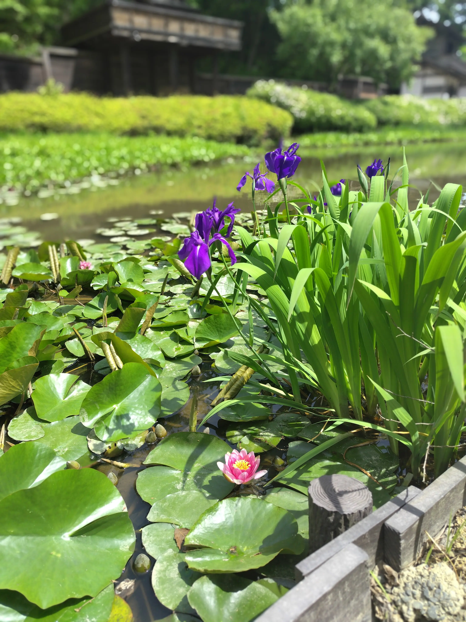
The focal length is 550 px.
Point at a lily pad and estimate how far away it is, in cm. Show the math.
Pixel: (242, 535)
Edge pixels: (187, 545), (296, 524)
Size in the image = √((296 − 187)² + (545 − 524)²) = 111 px
Actual size ≈ 22.1 cm
Depth = focal length × actual size ÷ size in the image = 550 × 22.1 ÷ 111 = 109.5 cm
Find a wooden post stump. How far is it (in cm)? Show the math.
Pixel: (335, 507)
Edge pixels: (309, 551), (357, 479)
Size in the image = √((357 − 309)² + (551 − 479)²) = 87 px
Actual size ≈ 15.4 cm
Depth = focal length × actual size ÷ size in the image = 550 × 15.4 ÷ 87 = 97.4 cm
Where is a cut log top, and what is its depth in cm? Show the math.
Pixel: (340, 494)
Edge pixels: (309, 488), (371, 499)
Size in the image = √((371 − 309)² + (499 − 488)²) = 63 px
Actual size ≈ 11.4 cm
Depth = focal length × actual size ÷ size in the image = 550 × 11.4 ÷ 63 = 99.5 cm
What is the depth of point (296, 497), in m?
1.206
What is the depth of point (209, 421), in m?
1.564
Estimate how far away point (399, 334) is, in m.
1.156
